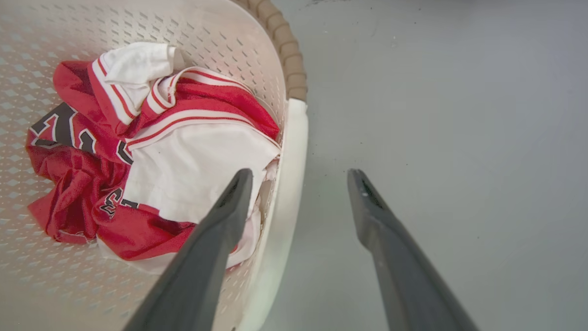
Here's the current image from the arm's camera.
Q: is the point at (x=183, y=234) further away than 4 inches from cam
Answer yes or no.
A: Yes
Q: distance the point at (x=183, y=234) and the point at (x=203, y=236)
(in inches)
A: 6.8 inches
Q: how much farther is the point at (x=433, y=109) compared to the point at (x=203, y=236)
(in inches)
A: 7.5 inches
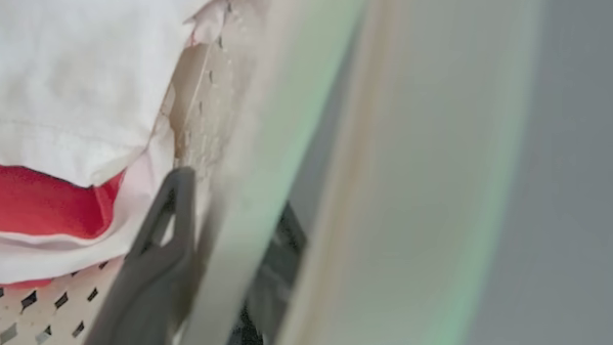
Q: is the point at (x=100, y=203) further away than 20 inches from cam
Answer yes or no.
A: No
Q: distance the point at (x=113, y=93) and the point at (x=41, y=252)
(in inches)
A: 2.5 inches
